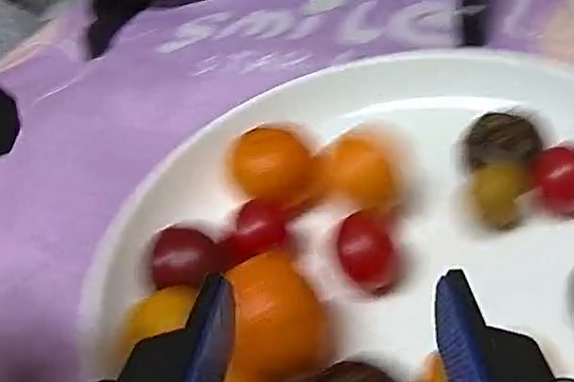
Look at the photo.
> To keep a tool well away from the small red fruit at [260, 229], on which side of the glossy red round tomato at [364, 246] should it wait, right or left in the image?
Right.
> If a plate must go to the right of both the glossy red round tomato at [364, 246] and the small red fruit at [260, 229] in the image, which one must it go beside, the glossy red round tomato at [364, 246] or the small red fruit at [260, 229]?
The glossy red round tomato.
